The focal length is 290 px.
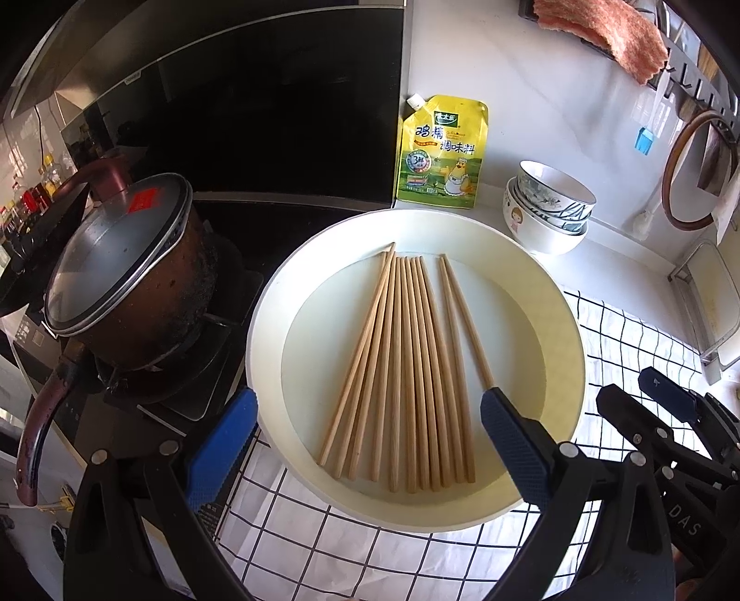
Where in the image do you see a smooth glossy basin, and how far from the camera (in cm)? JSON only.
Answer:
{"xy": [268, 324], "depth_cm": 22.9}

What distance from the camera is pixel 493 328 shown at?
0.901 feet

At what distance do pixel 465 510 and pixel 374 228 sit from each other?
273 mm

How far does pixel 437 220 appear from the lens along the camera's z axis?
0.288 meters

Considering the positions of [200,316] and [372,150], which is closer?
[200,316]

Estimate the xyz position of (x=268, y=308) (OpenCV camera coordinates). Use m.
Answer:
(-0.084, -0.002, 0.227)

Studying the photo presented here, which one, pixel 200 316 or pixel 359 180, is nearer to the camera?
pixel 200 316

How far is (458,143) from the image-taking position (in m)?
0.345

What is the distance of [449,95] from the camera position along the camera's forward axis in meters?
0.300

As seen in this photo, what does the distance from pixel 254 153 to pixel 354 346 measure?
0.328 metres

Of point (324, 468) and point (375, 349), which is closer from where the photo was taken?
point (324, 468)

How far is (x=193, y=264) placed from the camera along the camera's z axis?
0.667 ft

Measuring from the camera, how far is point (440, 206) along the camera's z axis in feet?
1.359

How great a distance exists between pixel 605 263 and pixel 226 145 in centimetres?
67.3

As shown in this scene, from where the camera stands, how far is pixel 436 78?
0.285m

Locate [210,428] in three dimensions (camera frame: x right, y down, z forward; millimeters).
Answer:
(-49, 37, 72)

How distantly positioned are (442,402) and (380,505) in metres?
0.102

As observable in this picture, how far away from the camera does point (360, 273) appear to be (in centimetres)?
30.6
